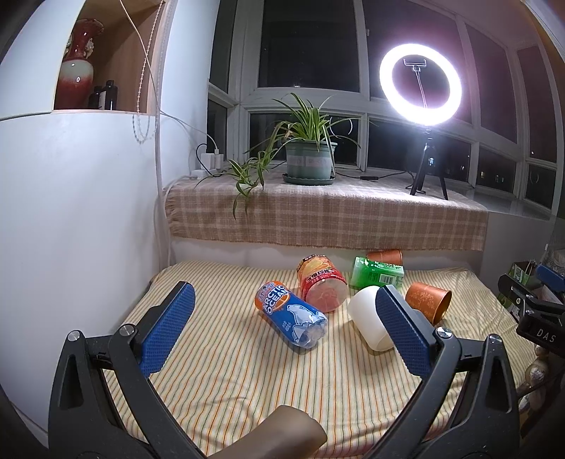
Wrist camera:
Prompt: Point to a red-orange printed cup. Answer "unknown" if you can't see it.
Response: 321,282

Prompt: Is the blue Arctic Ocean can-cup more than 64 cm from where the picture was taken? (Y/N)
Answer "unknown" if you can't see it.
Response: N.

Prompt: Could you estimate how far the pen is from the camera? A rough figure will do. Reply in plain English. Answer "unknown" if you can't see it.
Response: unknown

